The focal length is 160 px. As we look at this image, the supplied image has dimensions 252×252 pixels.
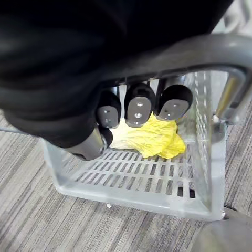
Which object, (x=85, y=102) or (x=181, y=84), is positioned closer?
(x=85, y=102)

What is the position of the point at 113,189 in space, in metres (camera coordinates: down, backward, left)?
(0.111, -0.270, 0.022)

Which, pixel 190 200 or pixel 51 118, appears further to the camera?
pixel 190 200

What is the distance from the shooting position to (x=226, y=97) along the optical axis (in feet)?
0.261

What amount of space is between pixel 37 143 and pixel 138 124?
2.670 ft

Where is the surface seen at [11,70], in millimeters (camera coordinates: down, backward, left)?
(-16, -43, 33)

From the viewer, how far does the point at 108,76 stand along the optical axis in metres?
0.062

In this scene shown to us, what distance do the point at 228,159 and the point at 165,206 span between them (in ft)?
1.144

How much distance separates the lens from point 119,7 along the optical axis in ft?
0.155

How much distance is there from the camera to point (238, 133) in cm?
50.8

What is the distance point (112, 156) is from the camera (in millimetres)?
378

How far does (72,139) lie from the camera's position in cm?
7.8

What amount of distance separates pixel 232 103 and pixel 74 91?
0.071 meters

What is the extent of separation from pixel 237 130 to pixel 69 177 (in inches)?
19.54

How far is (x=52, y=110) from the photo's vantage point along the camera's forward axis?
0.189ft

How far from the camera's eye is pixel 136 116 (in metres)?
0.102
